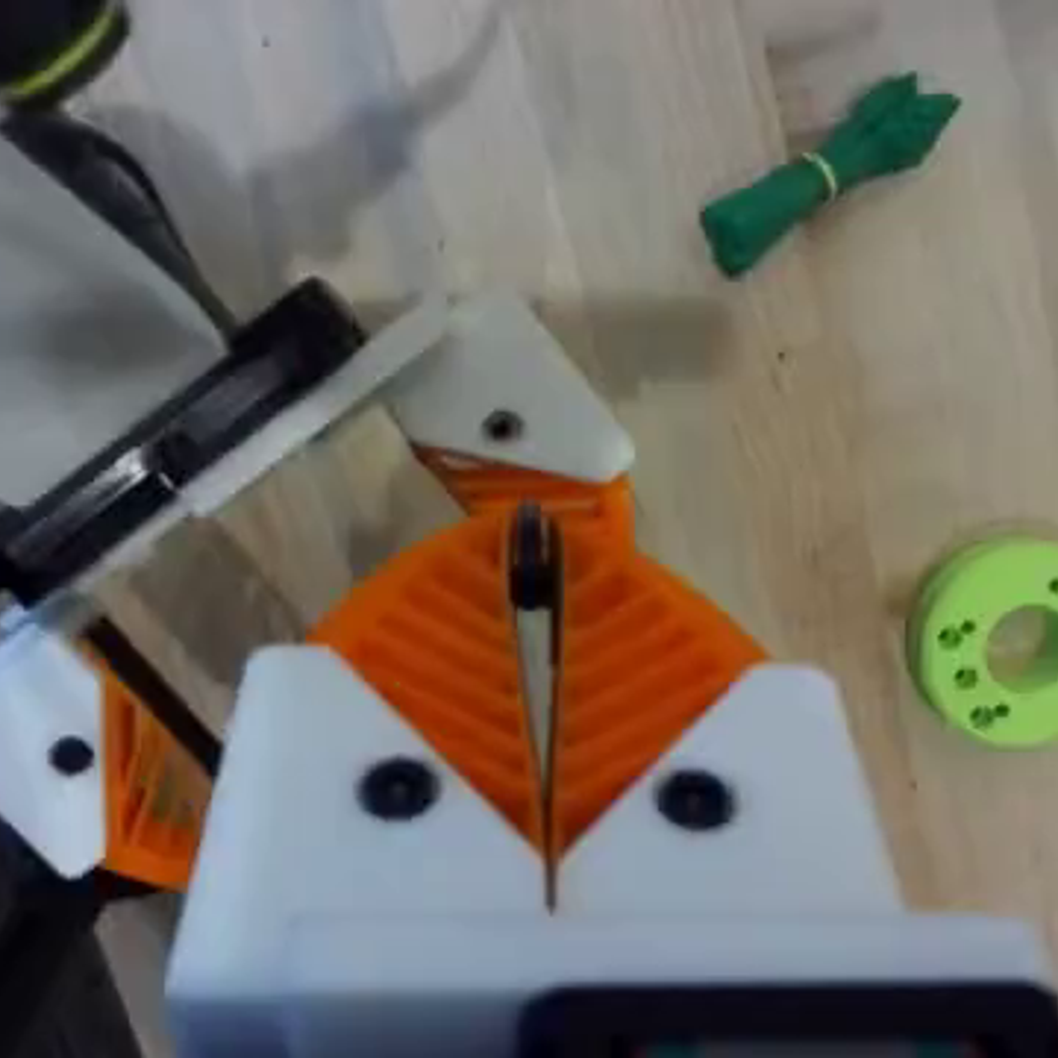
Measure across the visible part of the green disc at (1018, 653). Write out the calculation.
True span ≈ 8.7 cm
Opposite edges: (1018, 539), (1018, 745)
Apparent span = 745 - 539 = 206 px
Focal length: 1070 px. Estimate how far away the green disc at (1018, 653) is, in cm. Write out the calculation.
Depth = focal length · true span / apparent span = 1070 · 8.7 / 206 = 45.2 cm
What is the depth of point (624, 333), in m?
0.425
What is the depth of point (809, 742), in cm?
14.7
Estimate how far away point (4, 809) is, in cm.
25.3
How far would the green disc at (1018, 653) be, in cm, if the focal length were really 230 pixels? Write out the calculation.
Depth = focal length · true span / apparent span = 230 · 8.7 / 206 = 9.7 cm
